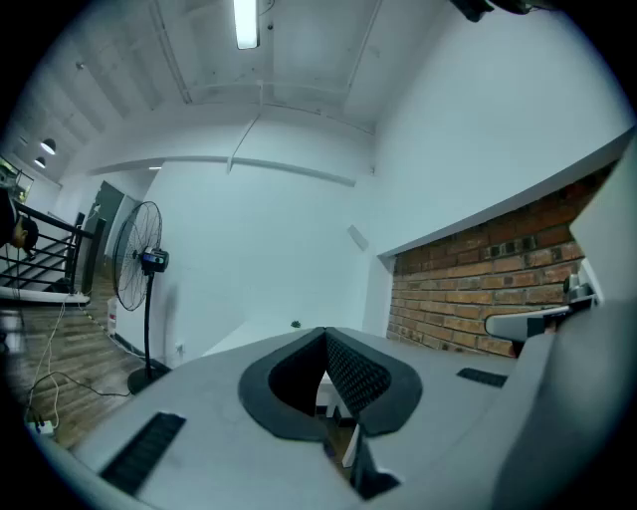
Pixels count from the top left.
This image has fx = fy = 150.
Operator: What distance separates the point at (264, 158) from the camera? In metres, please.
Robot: 1.22 m.
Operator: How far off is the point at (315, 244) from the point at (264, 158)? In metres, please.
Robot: 0.95 m.
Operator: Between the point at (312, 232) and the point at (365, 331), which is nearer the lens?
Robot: The point at (365, 331).
